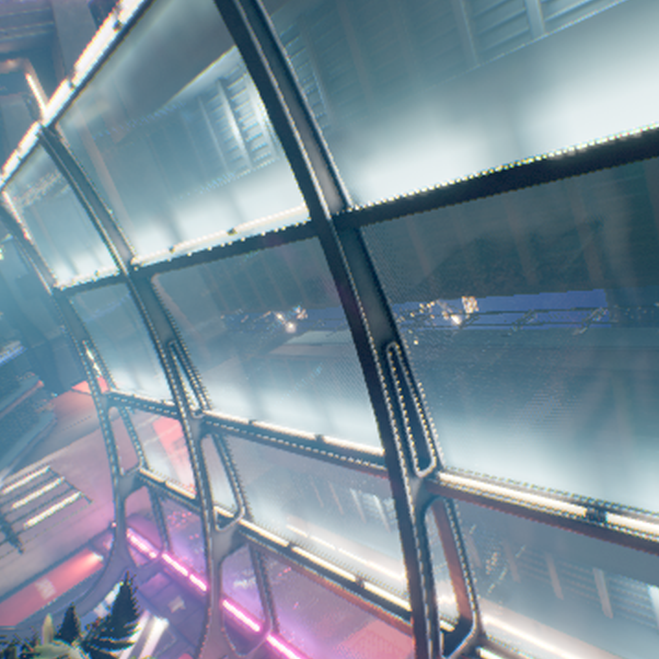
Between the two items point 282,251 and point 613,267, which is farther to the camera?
point 282,251

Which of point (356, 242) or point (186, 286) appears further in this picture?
point (186, 286)

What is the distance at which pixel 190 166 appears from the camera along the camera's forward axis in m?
26.8

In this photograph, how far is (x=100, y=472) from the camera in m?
26.2

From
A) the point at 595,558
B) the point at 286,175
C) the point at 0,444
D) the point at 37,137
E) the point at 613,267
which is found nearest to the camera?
the point at 37,137

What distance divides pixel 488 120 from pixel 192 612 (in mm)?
16376

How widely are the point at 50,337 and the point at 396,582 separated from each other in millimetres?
46426

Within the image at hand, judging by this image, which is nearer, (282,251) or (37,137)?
(37,137)

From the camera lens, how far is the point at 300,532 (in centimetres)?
3143

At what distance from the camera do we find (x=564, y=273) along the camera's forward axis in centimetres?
1522

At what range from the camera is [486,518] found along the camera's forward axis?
18.7m

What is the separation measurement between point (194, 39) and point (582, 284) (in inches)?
562

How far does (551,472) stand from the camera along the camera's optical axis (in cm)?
1736

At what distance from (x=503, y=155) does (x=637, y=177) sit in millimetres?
2839

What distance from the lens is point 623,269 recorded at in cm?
1401

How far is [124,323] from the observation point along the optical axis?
41.3 meters

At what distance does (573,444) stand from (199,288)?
19450 millimetres

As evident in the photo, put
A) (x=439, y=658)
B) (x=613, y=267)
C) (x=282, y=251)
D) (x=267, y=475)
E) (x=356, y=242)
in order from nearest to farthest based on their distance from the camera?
(x=356, y=242) < (x=439, y=658) < (x=613, y=267) < (x=282, y=251) < (x=267, y=475)

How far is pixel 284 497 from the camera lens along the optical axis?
32.3 m

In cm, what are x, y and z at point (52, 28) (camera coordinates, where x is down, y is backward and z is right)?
(-1262, -2663, -1174)

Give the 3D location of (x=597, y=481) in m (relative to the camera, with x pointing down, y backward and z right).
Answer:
(4.35, -16.18, 7.60)

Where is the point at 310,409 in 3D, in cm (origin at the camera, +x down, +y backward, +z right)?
(396, -2815, -91)

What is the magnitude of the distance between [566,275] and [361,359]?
983 cm
